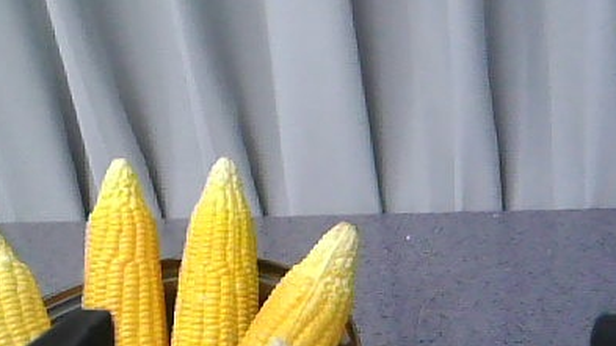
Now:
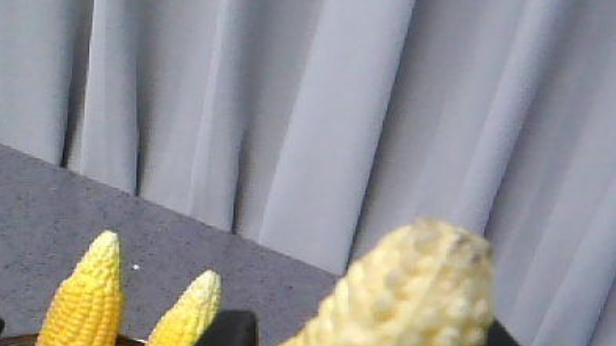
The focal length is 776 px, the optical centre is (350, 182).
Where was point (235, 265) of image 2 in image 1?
[276, 236]
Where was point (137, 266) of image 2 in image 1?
hidden
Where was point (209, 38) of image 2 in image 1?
[172, 33]
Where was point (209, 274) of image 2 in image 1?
[223, 160]
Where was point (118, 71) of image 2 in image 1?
[103, 100]
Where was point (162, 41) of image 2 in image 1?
[133, 58]
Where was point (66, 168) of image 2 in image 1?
hidden
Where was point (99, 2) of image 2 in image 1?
[63, 40]
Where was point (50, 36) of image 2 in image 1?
[33, 97]
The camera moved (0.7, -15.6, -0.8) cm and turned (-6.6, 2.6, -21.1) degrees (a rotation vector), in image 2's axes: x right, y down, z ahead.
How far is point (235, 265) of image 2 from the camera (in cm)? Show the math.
In image 1: (276, 236)
Lens distortion: small
Without the rotation = (276, 236) rotated by (6.6, -2.6, 21.1) degrees = (243, 112)
Parallax in y = 112 - 265 = -153 px
Pixels from centre = 112 - 182 = -70 px
Depth = (focal length * move down - pixels from centre * move ahead) / parallax = (776 * (-15.6) - (-70) * (-0.8)) / (-153) = (-12105.6 - 56) / (-153) = -12161.6 / (-153) = 79.5 cm
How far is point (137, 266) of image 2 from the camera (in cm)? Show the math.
In image 1: hidden, so can't triangulate
Depth ≈ 76.6 cm
